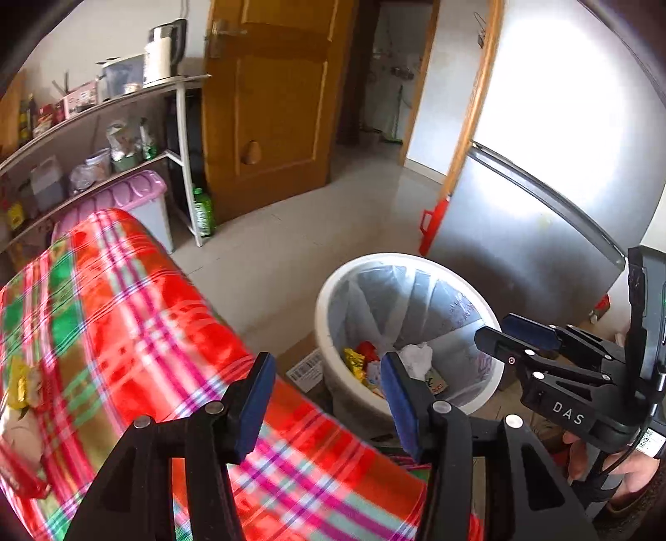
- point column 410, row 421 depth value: 73 millimetres
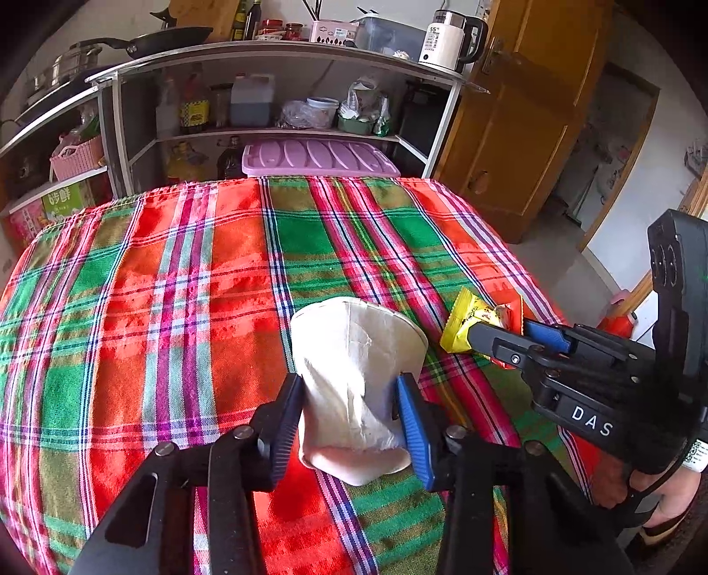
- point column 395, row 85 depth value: 880 millimetres
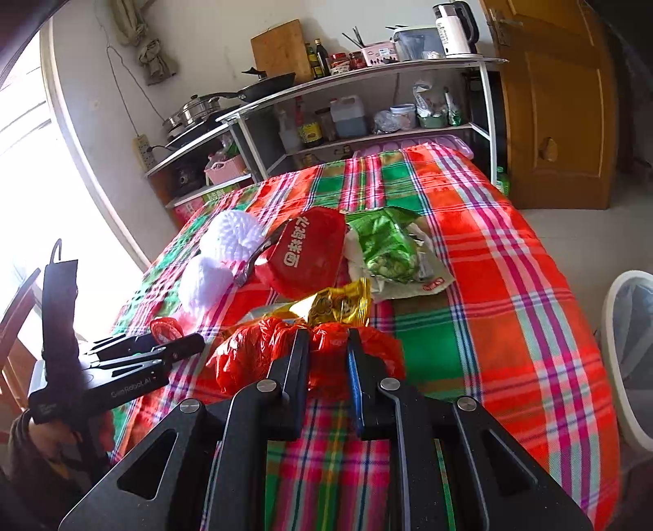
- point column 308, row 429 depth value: 135 millimetres
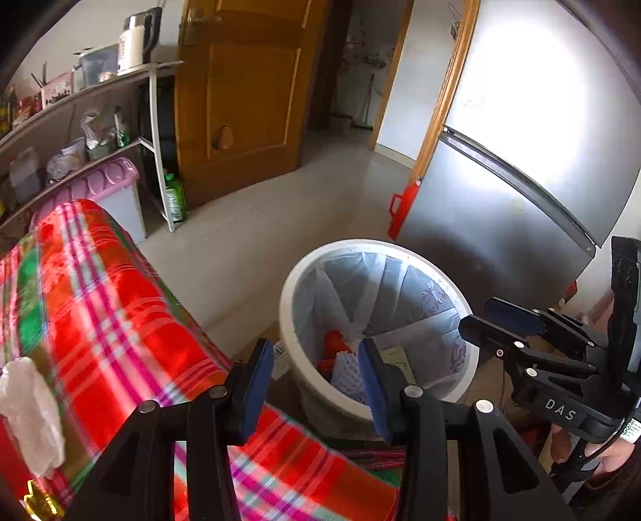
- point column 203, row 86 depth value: 705 millimetres
